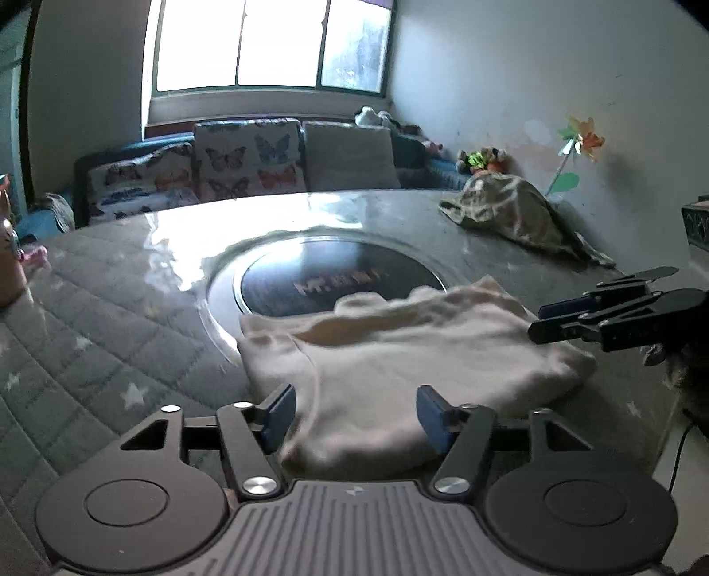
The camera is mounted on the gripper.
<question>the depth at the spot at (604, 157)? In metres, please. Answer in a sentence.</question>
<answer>It's about 1.23m away.</answer>
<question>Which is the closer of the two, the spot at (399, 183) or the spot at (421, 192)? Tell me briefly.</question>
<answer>The spot at (421, 192), by the look of it.</answer>
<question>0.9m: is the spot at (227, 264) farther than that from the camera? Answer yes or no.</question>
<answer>No</answer>
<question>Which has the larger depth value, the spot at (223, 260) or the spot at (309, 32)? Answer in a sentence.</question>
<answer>The spot at (309, 32), it's more distant.</answer>
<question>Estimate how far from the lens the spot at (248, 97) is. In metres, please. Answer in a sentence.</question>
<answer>I'd estimate 2.06m.</answer>
